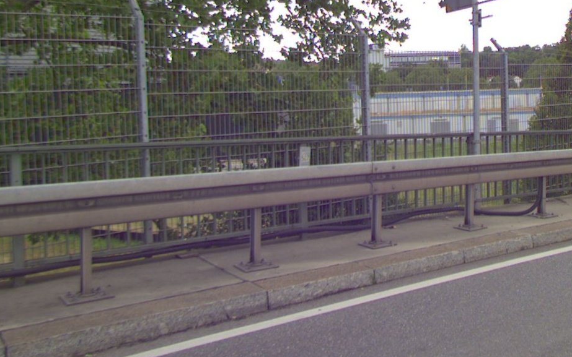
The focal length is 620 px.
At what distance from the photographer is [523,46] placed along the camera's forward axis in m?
8.44

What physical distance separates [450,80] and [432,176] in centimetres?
194

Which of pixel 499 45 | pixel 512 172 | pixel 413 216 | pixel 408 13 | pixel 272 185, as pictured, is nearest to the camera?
pixel 272 185

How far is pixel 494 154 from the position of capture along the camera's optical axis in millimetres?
6661

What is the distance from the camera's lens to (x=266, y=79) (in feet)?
31.0

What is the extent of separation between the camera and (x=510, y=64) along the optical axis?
8.26 m

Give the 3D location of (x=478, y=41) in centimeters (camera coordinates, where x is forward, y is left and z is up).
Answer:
(726, -237, 162)

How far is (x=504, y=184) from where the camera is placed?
801cm

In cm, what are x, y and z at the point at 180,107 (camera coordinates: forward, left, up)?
(715, 115, 77)

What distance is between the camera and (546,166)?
7186 mm

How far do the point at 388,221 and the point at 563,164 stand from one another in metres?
21.6

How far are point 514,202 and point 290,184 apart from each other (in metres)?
4.12

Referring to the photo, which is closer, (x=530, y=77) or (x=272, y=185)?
(x=272, y=185)

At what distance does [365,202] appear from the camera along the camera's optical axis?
28.0 feet

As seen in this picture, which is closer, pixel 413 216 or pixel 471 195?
pixel 471 195

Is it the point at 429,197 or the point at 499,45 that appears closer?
the point at 429,197

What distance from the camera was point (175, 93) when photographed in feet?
23.7

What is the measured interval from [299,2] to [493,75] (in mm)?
4610

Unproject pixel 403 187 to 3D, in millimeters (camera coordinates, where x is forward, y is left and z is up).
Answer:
(6092, -1166, -100)

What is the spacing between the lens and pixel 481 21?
23.8 feet

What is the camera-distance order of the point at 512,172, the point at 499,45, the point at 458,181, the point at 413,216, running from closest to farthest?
the point at 458,181 → the point at 512,172 → the point at 499,45 → the point at 413,216

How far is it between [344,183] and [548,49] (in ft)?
16.1

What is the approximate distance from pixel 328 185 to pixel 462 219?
2466 cm
